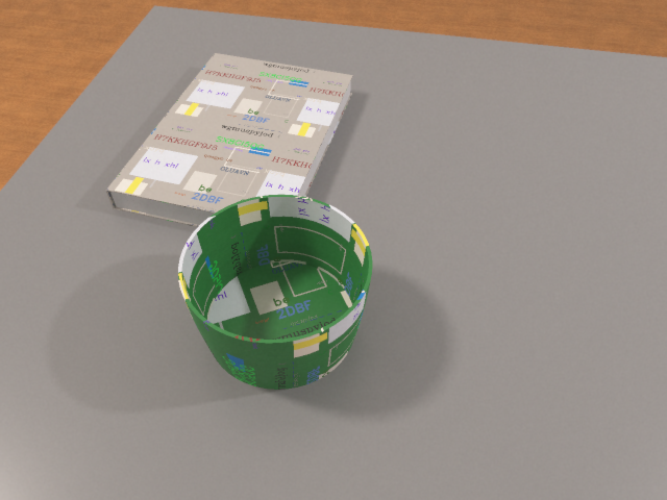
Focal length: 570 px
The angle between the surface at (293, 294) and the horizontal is 0°.
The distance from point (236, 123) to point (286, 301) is 8 in.
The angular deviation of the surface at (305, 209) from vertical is 4°.
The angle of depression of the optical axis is 49°.
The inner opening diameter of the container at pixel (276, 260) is 5 in.
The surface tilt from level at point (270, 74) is 0°.
